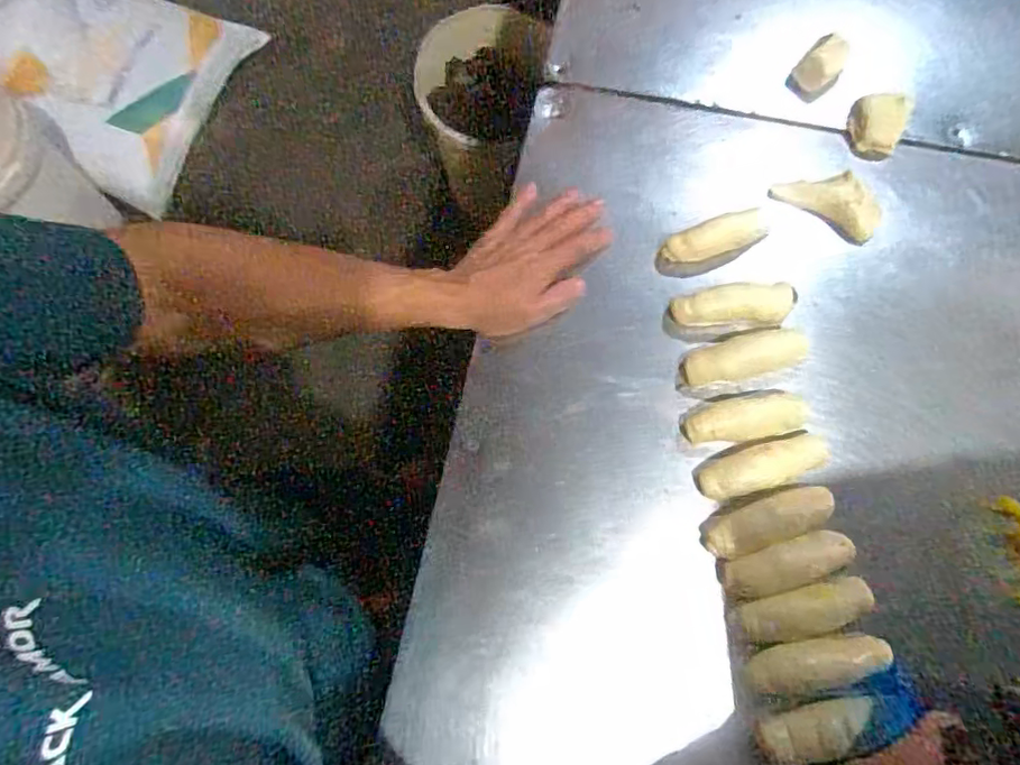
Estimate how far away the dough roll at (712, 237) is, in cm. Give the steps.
Edge pixels: (657, 255), (767, 224)
Physical size ≈ 10.2 cm
Apparent size = √((767 - 657)² + (255 - 224)²) = 114 px
Focal length ≈ 630 px
Distance = focal length · physical size / apparent size = 630 · 10.2 / 114 = 56.4 cm
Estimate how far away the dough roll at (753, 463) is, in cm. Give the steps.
Edge pixels: (695, 484), (828, 449)
Physical size ≈ 11.1 cm
Apparent size = √((828 - 695)² + (484 - 449)²) = 138 px
Distance = focal length · physical size / apparent size = 630 · 11.1 / 138 = 50.7 cm
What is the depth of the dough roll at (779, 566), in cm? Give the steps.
Edge pixels: (723, 589), (854, 545)
Physical size ≈ 10.8 cm
Apparent size = √((854 - 723)² + (589 - 545)²) = 138 px
Distance = focal length · physical size / apparent size = 630 · 10.8 / 138 = 49.3 cm
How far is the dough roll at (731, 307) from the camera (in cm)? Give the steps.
Edge pixels: (666, 311), (796, 301)
Physical size ≈ 11.2 cm
Apparent size = √((796 - 666)² + (311 - 301)²) = 130 px
Distance = focal length · physical size / apparent size = 630 · 11.2 / 130 = 54.3 cm
